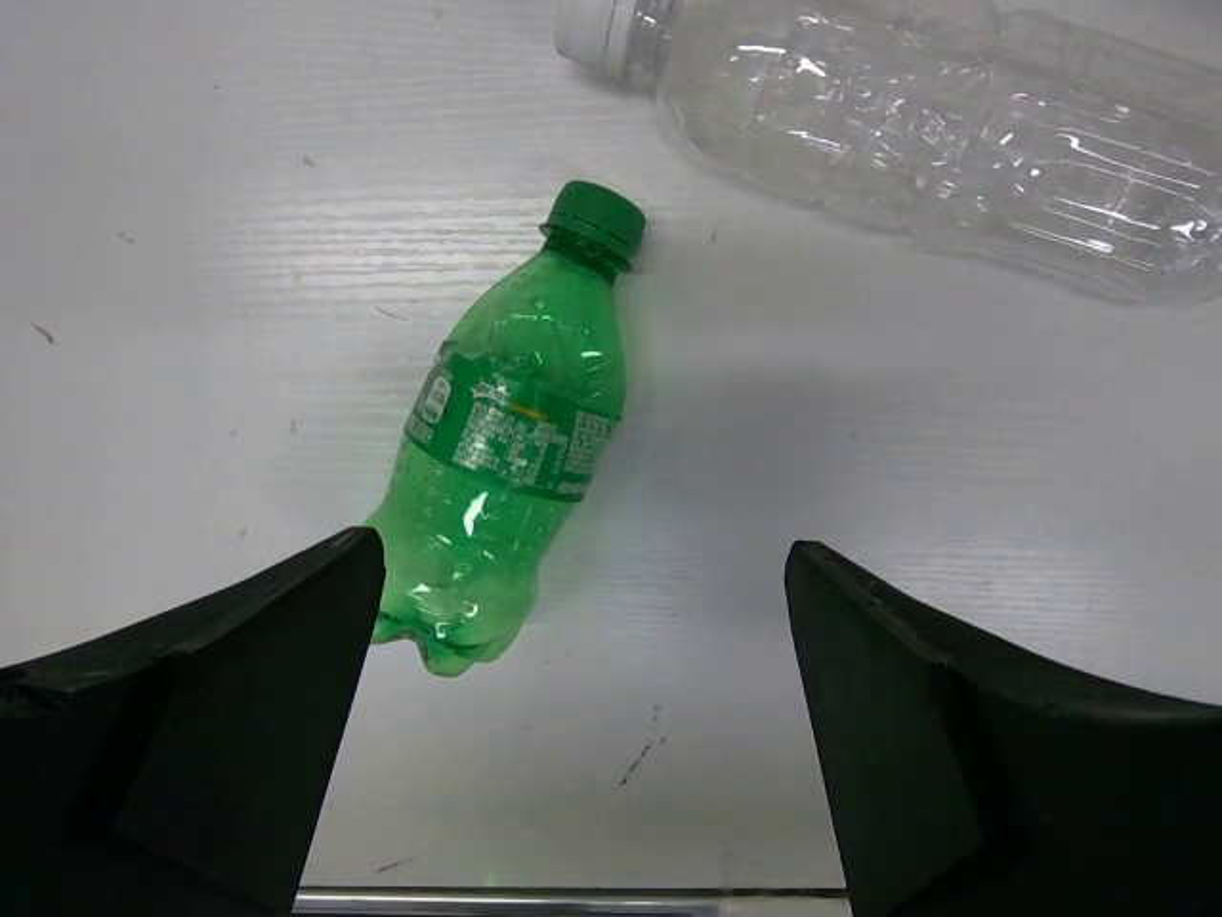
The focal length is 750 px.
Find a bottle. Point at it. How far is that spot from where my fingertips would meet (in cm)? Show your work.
Where the fingertips would meet: at (580, 549), depth ≈ 14.9 cm
Bottle: at (520, 405), depth ≈ 21.6 cm
Forward = object depth - fingertip depth = 21.6 - 14.9 = 6.7 cm
Right of the fingertips ≈ -2.0 cm
Down from the fingertips ≈ -3.4 cm
Distance = sqrt(forward^2 + right^2 + down^2) = sqrt(6.7^2 + (-2.0)^2 + (-3.4)^2) = 7.8 cm
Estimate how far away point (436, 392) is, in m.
0.225
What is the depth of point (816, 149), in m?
0.249
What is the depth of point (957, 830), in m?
0.076
